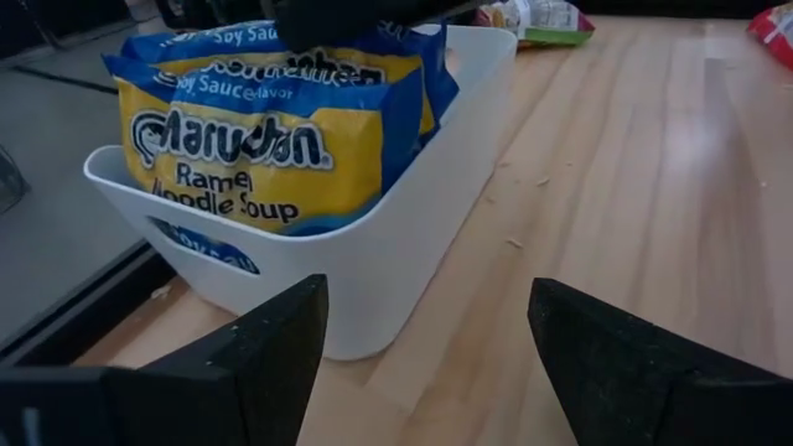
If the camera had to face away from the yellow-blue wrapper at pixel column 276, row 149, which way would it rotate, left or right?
right

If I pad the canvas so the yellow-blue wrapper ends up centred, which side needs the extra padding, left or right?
left

